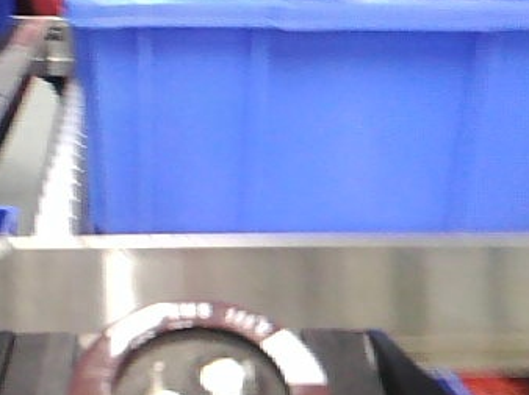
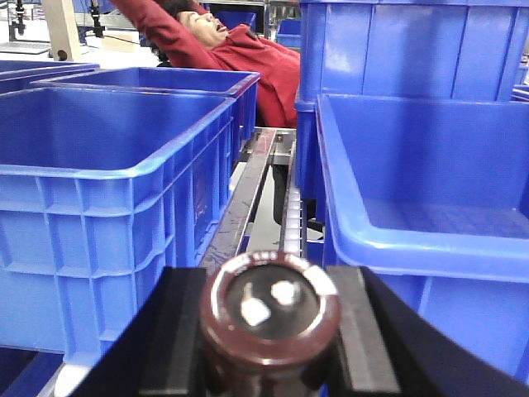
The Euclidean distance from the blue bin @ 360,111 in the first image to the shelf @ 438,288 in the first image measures 12.9 centimeters.
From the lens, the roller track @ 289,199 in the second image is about 71.8 centimeters away.
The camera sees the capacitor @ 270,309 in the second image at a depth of 8.6 centimeters.
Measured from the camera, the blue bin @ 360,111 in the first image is 49.4 centimeters away.
